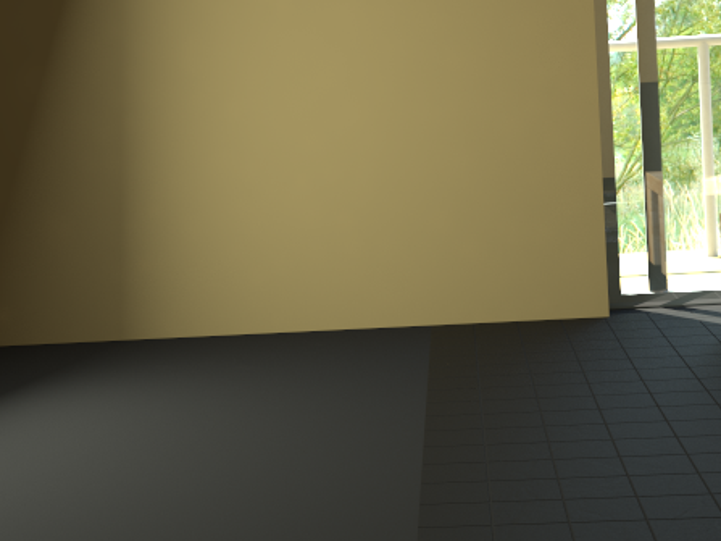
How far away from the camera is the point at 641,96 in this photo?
205 inches

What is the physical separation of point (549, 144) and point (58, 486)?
93.5 inches

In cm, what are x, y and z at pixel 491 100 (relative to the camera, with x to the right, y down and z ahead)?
(47, -60, 508)

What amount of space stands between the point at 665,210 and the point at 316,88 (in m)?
1.36

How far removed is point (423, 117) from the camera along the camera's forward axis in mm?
5107

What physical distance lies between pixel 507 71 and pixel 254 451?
200 cm

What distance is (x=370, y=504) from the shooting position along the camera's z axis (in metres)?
3.14

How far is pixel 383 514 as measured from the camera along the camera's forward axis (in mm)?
3072

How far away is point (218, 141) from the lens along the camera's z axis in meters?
5.16

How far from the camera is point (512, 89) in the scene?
5.07m

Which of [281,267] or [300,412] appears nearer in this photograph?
[300,412]

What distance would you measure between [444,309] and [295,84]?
38.2 inches

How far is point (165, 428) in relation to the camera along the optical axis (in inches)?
155

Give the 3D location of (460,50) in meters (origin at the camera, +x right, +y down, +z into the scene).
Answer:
(0.36, -0.78, 5.06)

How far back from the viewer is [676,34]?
5.18 m

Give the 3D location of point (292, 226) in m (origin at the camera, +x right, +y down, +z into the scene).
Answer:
(-0.25, -0.16, 5.19)

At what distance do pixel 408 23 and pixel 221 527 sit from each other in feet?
8.23

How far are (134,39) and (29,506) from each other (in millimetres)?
2304

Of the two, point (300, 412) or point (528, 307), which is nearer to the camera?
point (300, 412)

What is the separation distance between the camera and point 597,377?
4.23m
